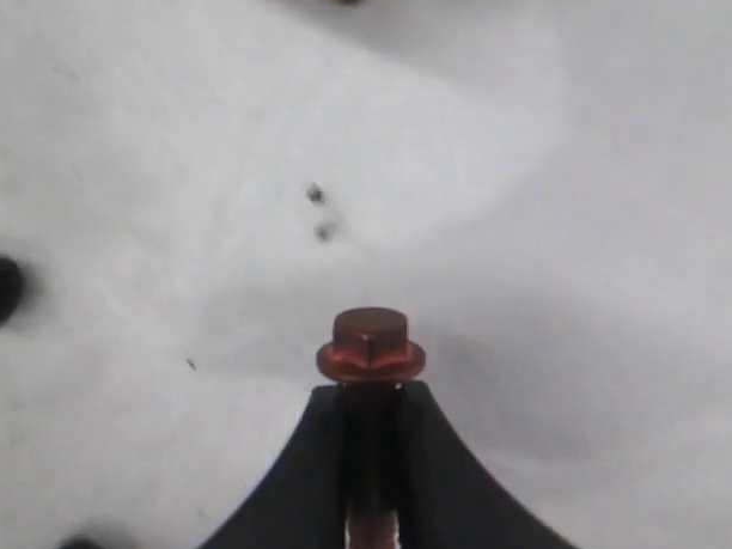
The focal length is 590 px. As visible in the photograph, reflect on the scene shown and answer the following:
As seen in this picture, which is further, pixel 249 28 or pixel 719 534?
pixel 719 534

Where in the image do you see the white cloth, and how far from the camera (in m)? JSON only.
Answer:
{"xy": [553, 170], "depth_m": 0.148}

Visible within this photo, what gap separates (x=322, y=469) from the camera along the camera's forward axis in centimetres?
8.8

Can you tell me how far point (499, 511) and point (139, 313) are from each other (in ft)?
0.362

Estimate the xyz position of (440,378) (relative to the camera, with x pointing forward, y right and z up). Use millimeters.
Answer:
(159, 20, -28)

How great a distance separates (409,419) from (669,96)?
0.105 m

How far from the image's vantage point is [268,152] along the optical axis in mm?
146

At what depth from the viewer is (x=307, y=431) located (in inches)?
3.90

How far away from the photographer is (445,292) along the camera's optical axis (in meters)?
0.154

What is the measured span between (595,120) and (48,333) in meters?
0.149

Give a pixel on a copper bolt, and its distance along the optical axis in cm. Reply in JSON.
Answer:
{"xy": [370, 345], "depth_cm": 9.7}

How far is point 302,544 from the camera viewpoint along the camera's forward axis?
0.233ft

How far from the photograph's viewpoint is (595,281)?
0.155 meters

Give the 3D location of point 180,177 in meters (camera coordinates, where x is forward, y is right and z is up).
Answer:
(0.147, -0.046, 0.024)

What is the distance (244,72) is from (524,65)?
0.068 metres

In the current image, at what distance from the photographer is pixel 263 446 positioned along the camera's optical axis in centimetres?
16.2

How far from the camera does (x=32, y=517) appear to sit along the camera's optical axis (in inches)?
6.50

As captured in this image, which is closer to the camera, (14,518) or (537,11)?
(537,11)
